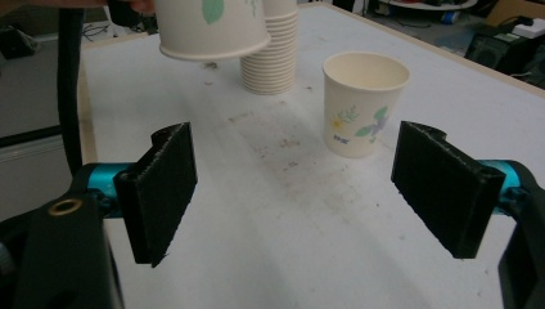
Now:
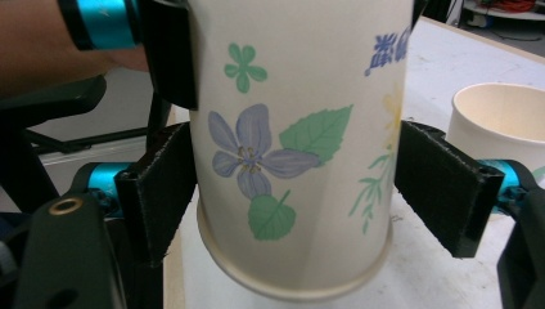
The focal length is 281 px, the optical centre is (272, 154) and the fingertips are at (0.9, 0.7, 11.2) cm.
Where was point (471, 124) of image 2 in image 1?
[333, 81]
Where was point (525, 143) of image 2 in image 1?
[367, 91]
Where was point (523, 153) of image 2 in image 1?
[368, 99]
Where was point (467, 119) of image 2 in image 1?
[330, 77]
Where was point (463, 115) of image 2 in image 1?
[328, 75]
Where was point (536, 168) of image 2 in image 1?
[379, 110]
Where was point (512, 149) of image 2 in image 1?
[361, 97]
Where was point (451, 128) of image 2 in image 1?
[325, 89]
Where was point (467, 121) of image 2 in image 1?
[331, 80]
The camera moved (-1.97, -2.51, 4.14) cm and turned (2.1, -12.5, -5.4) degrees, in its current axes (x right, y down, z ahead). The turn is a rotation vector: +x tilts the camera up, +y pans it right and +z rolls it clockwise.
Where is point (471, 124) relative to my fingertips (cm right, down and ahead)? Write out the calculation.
In image 1: (333, 81)
Lens distortion: small
Corrected for the turn = (333, 81) rotated by (-2.1, 12.5, 5.4) degrees = (407, 96)
Disparity in x = 407 - 471 = -64 px
Pixels from centre = 407 - 272 = 135 px
Depth = (focal length · move right - pixels from centre · move ahead) / disparity = (281 · (-1.97) - 135 · 4.14) / (-64) = (-553.57 - 558.9) / (-64) = -1112.47 / (-64) = 17.4 cm
Right of the camera ≈ 12.5 cm
Down from the camera ≈ -1.9 cm
From the fingertips = (right, down, depth) - fingertips = (12.5, -1.9, 17.4) - (0.9, 0.7, 11.2) = (11.6, -2.6, 6.2) cm
Between the fingers? no
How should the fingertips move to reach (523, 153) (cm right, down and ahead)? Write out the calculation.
In image 1: (368, 99)
Lens distortion: small
Corrected for the turn = (368, 99) rotated by (-2.1, 12.5, 5.4) degrees = (447, 118)
Disparity in x = 447 - 523 = -76 px
Pixels from centre = 447 - 272 = 175 px
Depth = (focal length · move right - pixels from centre · move ahead) / disparity = (281 · (-1.97) - 175 · 4.14) / (-76) = (-553.57 - 724.5) / (-76) = -1278.07 / (-76) = 16.8 cm
Right of the camera ≈ 15.2 cm
Down from the camera ≈ 0.0 cm
From the fingertips = (right, down, depth) - fingertips = (15.2, 0.0, 16.8) - (0.9, 0.7, 11.2) = (14.3, -0.7, 5.6) cm
Between the fingers? no
